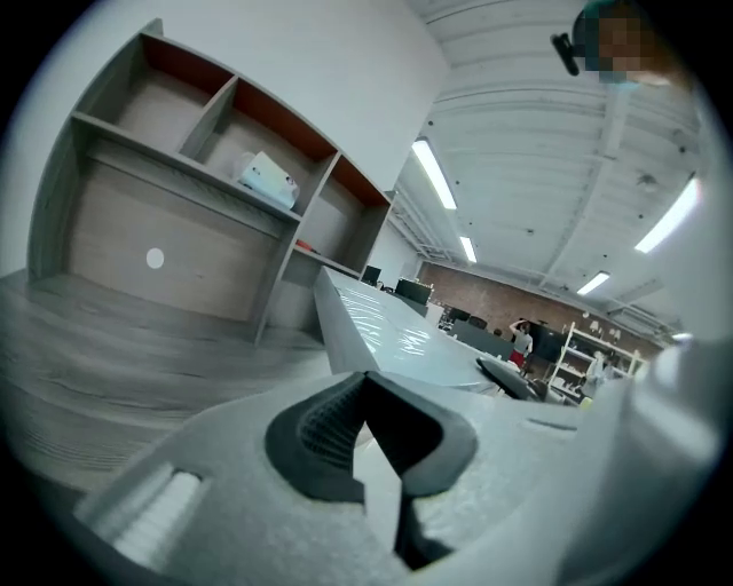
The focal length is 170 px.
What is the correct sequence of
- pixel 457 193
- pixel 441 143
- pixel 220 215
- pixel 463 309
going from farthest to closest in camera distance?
1. pixel 463 309
2. pixel 457 193
3. pixel 441 143
4. pixel 220 215

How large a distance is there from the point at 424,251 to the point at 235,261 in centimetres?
516.7

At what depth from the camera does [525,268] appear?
3260mm

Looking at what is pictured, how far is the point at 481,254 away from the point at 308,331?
4.749 meters

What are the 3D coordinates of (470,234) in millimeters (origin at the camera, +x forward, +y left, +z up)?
(3348, -2253, 1179)

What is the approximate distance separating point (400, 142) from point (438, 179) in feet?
4.664

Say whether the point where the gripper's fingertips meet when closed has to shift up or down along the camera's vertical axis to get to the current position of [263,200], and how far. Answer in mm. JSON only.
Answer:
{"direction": "up", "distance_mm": 239}

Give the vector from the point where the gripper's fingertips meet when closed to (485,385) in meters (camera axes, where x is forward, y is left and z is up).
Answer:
(0.060, -0.136, -0.065)

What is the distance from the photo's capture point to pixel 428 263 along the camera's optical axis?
538.5 centimetres

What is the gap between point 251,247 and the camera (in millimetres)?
428

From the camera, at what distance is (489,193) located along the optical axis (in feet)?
6.579

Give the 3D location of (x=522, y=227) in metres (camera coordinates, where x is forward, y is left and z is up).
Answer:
(2.199, -2.587, 1.011)

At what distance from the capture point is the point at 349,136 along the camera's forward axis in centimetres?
49.8

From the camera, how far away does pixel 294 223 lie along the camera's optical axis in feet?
1.345

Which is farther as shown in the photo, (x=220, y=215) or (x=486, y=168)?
(x=486, y=168)

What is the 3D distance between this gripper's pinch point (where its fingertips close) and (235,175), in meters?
0.444

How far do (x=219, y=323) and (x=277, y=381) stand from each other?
0.248 m

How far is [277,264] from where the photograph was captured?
409 millimetres

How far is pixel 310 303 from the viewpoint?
2.030ft

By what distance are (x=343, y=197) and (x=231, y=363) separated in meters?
0.588

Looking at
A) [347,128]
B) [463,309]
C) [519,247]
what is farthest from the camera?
[463,309]

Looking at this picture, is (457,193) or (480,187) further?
(457,193)

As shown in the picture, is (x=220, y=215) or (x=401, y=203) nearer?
(x=220, y=215)

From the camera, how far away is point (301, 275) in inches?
22.18

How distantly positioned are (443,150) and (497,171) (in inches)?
28.04

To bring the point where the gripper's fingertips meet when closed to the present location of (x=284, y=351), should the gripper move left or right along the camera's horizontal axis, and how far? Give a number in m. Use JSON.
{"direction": "left", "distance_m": 0.226}

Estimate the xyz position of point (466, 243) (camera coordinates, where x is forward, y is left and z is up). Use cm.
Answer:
(307.6, -197.3, 88.7)
